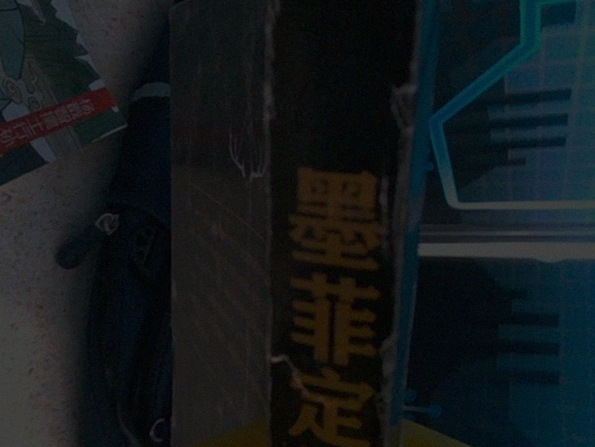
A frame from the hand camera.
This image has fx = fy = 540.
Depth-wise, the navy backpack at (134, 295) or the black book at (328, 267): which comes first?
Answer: the black book
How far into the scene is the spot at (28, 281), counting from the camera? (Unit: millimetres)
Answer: 294 millimeters
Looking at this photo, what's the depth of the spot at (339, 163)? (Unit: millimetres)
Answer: 51 millimeters
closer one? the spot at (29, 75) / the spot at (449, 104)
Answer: the spot at (29, 75)
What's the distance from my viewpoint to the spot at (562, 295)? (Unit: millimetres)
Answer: 789 millimeters
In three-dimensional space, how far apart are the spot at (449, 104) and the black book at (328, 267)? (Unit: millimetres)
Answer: 603 millimeters
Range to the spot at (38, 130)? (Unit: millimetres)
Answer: 289 millimeters
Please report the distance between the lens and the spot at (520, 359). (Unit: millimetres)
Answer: 771 millimeters
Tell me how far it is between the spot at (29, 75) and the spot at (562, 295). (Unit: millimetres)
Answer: 758 millimeters
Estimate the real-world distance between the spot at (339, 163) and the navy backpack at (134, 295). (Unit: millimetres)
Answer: 290 millimeters
